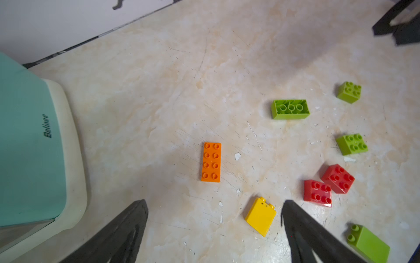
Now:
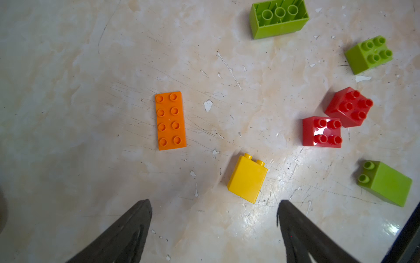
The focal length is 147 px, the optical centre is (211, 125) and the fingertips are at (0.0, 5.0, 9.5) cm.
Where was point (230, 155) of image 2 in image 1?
[249, 196]
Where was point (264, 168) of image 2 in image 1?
[273, 211]
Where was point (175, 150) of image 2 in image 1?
[211, 183]
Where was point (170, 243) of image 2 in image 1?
[196, 257]
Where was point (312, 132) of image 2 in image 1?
[310, 191]
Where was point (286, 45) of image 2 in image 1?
[294, 126]
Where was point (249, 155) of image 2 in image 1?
[264, 198]
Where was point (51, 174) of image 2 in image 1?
[125, 181]
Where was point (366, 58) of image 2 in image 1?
[349, 146]
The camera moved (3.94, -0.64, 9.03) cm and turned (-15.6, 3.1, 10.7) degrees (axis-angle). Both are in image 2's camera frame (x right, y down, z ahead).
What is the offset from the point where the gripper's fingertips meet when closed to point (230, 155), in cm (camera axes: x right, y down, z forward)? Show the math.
In image 1: (249, 196)
Lens distortion: small, but non-square pixels can throw off triangulation
Estimated depth ≈ 17.9 cm
Right of the camera ≈ 2.4 cm
Down from the camera ≈ 3.4 cm
From the fingertips = (right, down, depth) − fingertips = (2.4, 3.4, 17.9) − (0.0, 5.0, 9.5) = (2.4, -1.6, 8.4) cm
Between the fingers? no
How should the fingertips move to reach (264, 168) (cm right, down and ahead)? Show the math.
In image 1: (273, 211)
Lens distortion: small, but non-square pixels can throw off triangulation
Estimated depth ≈ 16.2 cm
Right of the camera ≈ 5.8 cm
Down from the camera ≈ 4.4 cm
From the fingertips = (right, down, depth) − fingertips = (5.8, 4.4, 16.2) − (0.0, 5.0, 9.5) = (5.8, -0.6, 6.7) cm
Between the fingers? no
